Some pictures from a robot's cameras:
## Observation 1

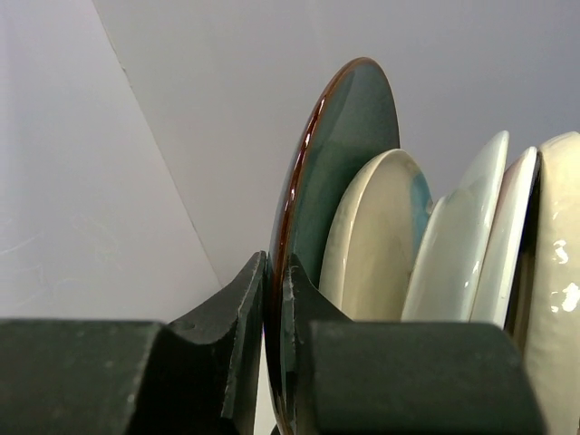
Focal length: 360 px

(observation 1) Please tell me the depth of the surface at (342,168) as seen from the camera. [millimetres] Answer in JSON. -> {"estimate_mm": 198}
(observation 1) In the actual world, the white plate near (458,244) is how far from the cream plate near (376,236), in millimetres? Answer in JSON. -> {"estimate_mm": 66}
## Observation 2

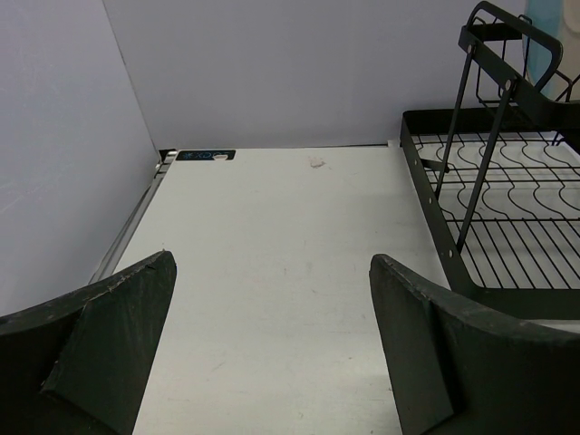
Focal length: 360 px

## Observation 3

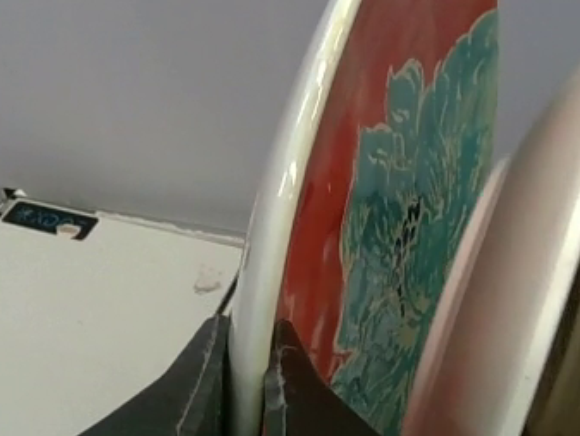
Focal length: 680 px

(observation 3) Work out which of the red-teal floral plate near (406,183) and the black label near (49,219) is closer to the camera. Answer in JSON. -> {"estimate": "red-teal floral plate"}
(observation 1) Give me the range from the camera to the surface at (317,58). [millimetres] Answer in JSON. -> {"estimate_mm": 480}
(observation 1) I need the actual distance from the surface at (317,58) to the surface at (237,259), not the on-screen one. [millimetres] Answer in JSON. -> {"estimate_mm": 455}
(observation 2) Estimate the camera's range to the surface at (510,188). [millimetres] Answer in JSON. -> {"estimate_mm": 525}
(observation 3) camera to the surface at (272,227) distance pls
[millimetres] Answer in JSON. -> {"estimate_mm": 122}
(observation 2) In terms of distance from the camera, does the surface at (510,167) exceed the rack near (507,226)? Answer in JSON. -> {"estimate": true}
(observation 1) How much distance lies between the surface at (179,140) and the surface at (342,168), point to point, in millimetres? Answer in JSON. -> {"estimate_mm": 550}
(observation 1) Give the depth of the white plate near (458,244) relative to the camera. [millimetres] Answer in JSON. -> {"estimate_mm": 149}
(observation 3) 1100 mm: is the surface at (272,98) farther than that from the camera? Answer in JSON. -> {"estimate": false}
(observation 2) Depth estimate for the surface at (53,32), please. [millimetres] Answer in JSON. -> {"estimate_mm": 436}
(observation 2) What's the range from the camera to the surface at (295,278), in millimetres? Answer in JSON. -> {"estimate_mm": 446}
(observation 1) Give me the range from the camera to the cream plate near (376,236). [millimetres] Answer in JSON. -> {"estimate_mm": 211}
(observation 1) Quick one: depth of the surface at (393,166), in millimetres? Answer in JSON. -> {"estimate_mm": 230}
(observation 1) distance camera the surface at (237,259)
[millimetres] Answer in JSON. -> {"estimate_mm": 782}
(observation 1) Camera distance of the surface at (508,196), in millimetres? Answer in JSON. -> {"estimate_mm": 141}
